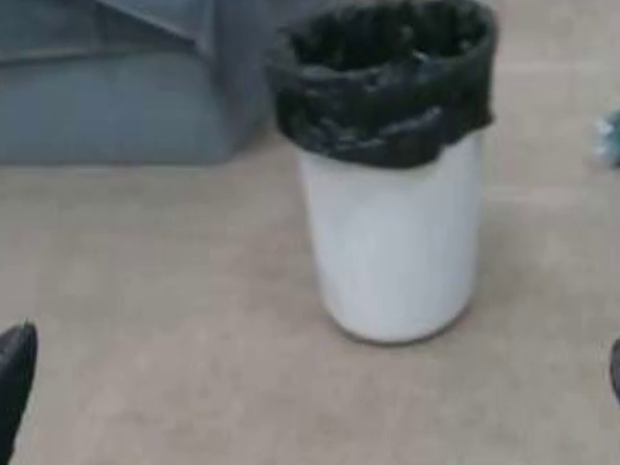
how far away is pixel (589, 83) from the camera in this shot about 132.5 cm
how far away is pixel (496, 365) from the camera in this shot about 80.1 cm
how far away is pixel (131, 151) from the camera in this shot about 135.9 cm
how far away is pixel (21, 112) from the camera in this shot about 140.5 cm
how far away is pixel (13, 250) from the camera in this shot about 116.9 cm
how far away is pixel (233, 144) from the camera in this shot about 131.8 cm
